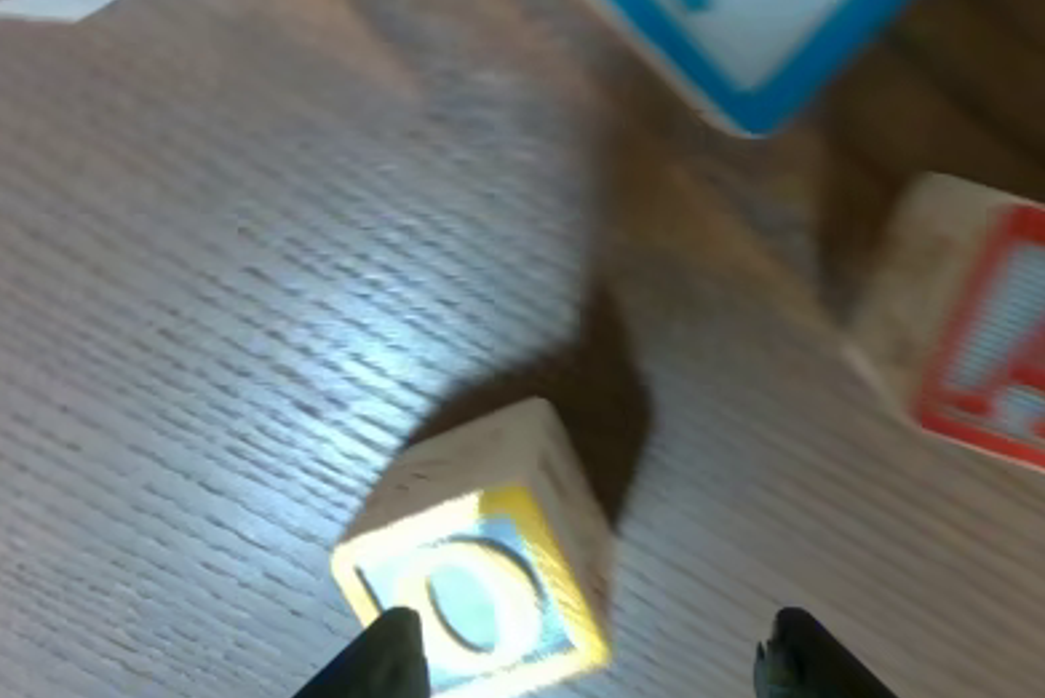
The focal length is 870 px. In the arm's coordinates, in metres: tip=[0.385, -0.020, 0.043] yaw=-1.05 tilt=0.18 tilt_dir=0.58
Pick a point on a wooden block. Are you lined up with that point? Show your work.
Wooden block: at (1035, 327)
Going straight down, the gripper lands at: (580, 575)
Gap right in the picture: about 0.052 m
Gap up in the picture: about 0.035 m
Picture right, in the arm's axes = (cos(yaw), sin(yaw)) = (cos(-1.05), sin(-1.05)) = (0.498, -0.867)
Picture up, in the arm's axes = (-sin(yaw), cos(yaw)) = (0.867, 0.498)
Move = gap right * picture right + gap up * picture up = 0.052 * (0.498, -0.867) + 0.035 * (0.867, 0.498) = (0.056, -0.028) m
Target = tip + move = (0.385, -0.020) + (0.056, -0.028) = (0.441, -0.048) m
Length of the move = sqrt(0.056^2 + (-0.028)^2) = 0.063 m
Lined up (within 0.02 m)? 0.063 >= 0.02, so no
